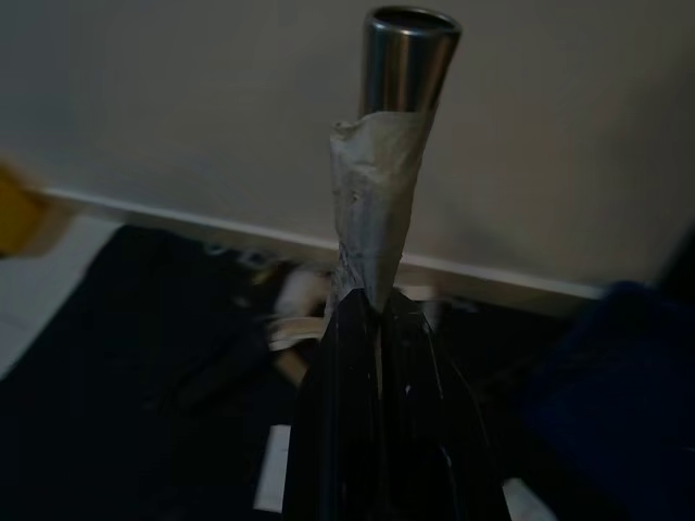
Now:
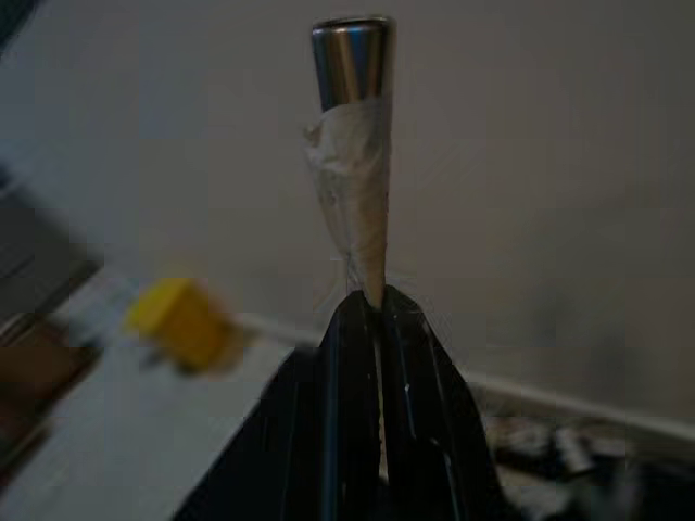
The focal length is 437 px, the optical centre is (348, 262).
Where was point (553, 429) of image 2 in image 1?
hidden
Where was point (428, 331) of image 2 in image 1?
on the gripper
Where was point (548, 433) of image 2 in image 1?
hidden
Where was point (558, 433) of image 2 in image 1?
hidden
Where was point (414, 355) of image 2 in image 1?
on the gripper
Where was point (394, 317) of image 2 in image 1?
on the gripper
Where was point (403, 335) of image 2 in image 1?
on the gripper
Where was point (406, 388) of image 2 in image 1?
on the gripper
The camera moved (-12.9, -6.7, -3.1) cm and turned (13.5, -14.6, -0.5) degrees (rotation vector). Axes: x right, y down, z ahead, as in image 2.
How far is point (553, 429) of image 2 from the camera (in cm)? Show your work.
Match in image 1: hidden, so can't triangulate
Depth by eye ≈ 76.2 cm
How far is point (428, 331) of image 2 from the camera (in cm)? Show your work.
Match in image 1: it moves with the camera, so can't triangulate
Depth by eye ≈ 8.5 cm
